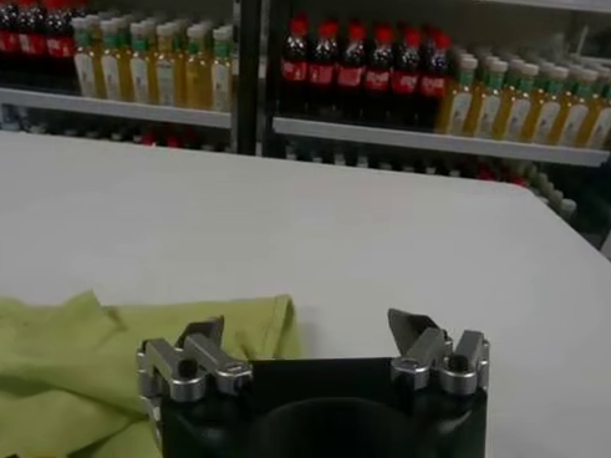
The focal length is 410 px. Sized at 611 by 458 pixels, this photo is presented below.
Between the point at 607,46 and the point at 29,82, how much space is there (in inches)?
62.89

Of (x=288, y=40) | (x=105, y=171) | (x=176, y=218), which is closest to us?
(x=176, y=218)

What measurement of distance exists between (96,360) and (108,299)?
8.2 centimetres

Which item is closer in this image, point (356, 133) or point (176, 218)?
point (176, 218)

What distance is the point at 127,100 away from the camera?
3.646 ft

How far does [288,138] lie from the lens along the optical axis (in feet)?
4.306

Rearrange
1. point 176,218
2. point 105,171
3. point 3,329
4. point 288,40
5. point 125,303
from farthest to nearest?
point 288,40 → point 105,171 → point 176,218 → point 125,303 → point 3,329

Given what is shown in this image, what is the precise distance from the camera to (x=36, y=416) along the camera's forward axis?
22.9 centimetres

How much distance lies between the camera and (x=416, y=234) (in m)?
0.471

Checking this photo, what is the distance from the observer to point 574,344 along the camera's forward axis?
1.113 feet

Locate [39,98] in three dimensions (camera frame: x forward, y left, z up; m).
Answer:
(1.093, 0.717, 0.349)

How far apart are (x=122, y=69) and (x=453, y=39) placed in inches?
38.42

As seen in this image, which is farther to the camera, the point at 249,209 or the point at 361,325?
the point at 249,209

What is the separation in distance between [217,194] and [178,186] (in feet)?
0.175

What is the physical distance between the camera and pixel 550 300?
1.273 feet

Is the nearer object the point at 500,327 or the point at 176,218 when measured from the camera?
the point at 500,327

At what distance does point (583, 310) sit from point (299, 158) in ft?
3.392

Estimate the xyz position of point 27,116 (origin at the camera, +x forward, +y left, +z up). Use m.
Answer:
(1.300, 0.889, 0.360)

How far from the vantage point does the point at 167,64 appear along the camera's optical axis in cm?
106.4

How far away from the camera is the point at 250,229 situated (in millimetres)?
443

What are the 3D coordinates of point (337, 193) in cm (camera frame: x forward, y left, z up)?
(54.2, -4.2, 4.6)

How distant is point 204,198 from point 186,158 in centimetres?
13.2

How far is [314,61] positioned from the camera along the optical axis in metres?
1.046
